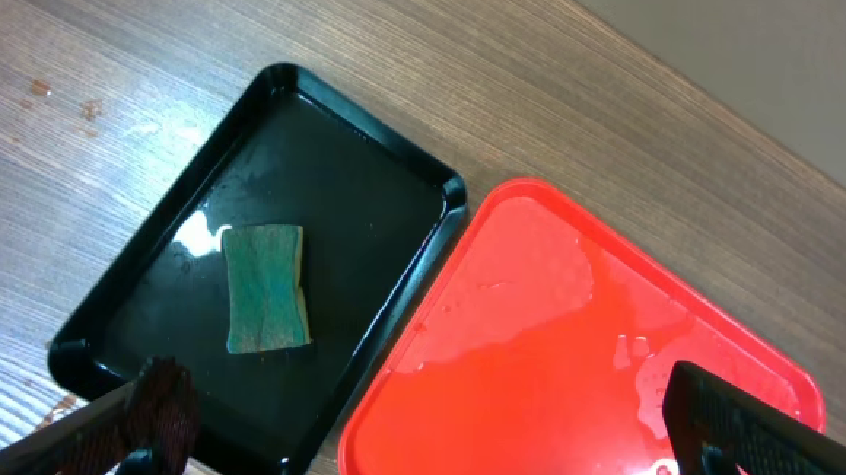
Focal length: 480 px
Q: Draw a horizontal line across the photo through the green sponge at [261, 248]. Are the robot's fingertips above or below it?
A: Below.
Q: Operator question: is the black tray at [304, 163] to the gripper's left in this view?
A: Yes.
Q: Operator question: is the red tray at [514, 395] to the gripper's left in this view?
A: No.
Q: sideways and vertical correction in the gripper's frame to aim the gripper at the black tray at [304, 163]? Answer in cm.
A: Left: 10.4 cm, then down: 5.6 cm.
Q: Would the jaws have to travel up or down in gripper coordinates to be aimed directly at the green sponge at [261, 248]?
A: Down.
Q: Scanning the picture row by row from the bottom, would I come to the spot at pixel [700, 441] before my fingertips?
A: Yes.
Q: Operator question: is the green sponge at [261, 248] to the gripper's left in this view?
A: Yes.
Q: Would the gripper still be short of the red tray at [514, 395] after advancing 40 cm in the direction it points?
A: No.
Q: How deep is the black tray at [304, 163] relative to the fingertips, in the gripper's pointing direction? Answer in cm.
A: 29.6 cm.
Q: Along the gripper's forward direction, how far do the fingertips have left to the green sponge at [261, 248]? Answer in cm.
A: 23.0 cm.
